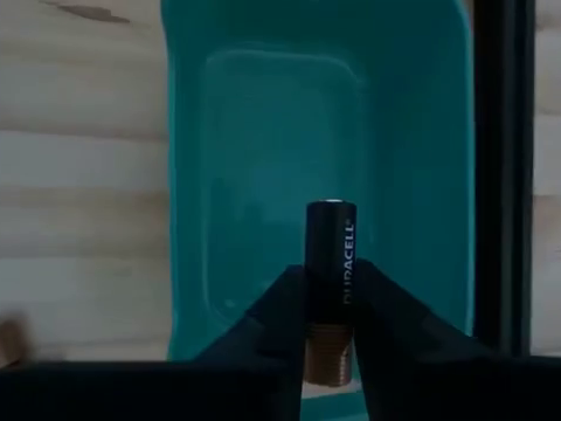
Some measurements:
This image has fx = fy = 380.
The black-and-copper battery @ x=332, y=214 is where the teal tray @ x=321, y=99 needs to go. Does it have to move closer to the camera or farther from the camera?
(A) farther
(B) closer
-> (B) closer
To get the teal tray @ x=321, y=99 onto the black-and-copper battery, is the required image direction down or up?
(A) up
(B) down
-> (B) down
